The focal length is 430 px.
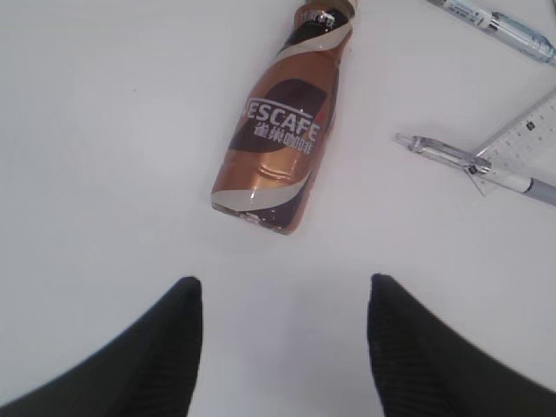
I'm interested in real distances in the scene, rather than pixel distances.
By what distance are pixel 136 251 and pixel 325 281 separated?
0.13 meters

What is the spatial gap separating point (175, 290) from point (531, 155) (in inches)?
10.99

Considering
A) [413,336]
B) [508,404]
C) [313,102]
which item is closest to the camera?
[508,404]

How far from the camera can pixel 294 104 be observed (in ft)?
0.80

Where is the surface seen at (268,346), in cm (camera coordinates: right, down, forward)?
(-0.7, 10.4, 29.4)

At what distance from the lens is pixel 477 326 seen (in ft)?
0.98

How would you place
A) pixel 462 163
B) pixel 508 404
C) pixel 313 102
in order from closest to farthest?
1. pixel 508 404
2. pixel 313 102
3. pixel 462 163

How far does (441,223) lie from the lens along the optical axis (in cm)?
30.0

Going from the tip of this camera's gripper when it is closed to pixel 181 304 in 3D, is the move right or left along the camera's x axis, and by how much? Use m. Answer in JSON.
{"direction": "left", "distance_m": 0.025}

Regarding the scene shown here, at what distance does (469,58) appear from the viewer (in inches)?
12.01

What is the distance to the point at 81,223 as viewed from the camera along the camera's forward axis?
0.961 ft

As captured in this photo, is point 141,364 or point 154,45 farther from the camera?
point 154,45

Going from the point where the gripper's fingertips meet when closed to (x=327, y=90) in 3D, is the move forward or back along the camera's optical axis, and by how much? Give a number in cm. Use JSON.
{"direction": "forward", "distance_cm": 13.2}

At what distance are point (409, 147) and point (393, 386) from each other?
0.23 metres

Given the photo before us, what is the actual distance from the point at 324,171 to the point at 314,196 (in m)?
0.02

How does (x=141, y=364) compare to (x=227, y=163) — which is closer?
(x=141, y=364)

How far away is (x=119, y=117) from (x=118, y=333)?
0.15 meters

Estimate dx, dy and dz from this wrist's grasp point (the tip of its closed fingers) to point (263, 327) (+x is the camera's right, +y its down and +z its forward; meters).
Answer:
(-0.013, 0.060, 0.174)

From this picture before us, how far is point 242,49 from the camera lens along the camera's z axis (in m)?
0.30

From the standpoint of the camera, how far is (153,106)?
0.30 meters

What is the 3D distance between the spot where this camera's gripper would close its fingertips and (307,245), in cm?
17.8

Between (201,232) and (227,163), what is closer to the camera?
(227,163)

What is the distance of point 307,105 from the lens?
244mm

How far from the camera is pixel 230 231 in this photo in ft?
0.97

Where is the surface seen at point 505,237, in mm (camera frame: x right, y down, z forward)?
(158, 30, 301)

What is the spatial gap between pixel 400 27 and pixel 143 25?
18.0 centimetres

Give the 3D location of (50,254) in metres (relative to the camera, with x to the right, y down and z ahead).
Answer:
(-0.154, 0.041, 0.292)
